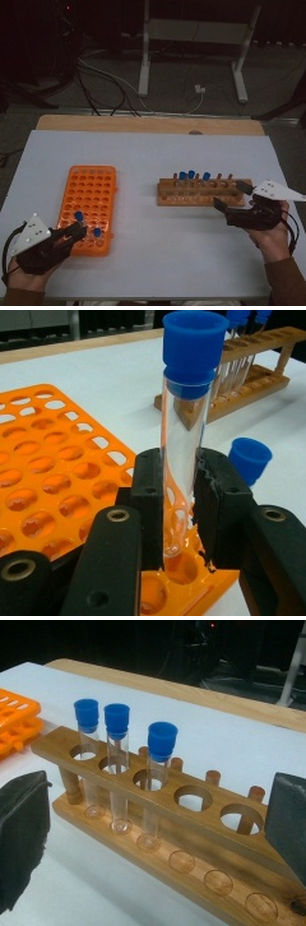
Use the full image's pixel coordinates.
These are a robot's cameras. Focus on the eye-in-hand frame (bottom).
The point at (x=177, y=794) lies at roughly 17.7 centimeters from the camera.
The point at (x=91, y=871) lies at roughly 22.4 centimeters from the camera.
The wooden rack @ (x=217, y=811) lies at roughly 16.0 centimeters from the camera.
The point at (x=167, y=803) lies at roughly 16.6 centimeters from the camera.
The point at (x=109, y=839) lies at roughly 23.3 centimeters from the camera.
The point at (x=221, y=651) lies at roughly 205.2 centimeters from the camera.
